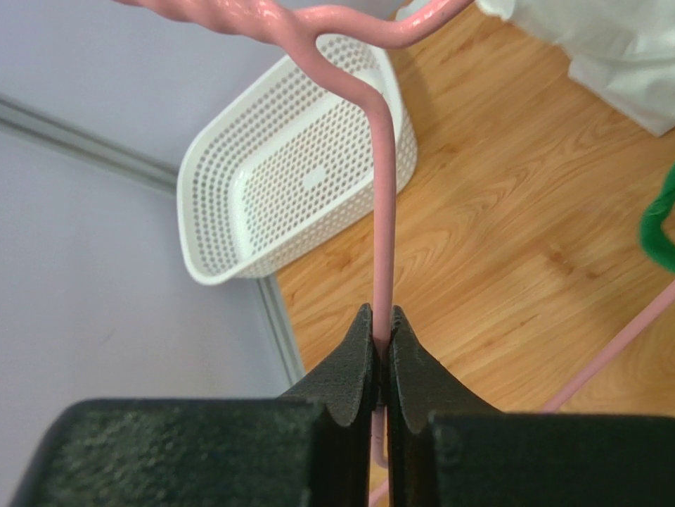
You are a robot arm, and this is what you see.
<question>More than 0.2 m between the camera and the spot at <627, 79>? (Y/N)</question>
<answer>Y</answer>
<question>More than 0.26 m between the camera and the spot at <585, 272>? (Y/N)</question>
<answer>Y</answer>
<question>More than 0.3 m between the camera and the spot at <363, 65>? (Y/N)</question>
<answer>Y</answer>
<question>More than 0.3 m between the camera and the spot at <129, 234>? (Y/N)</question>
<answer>Y</answer>
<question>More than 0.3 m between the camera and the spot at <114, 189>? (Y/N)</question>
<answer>Y</answer>
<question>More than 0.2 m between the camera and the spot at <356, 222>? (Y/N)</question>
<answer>Y</answer>
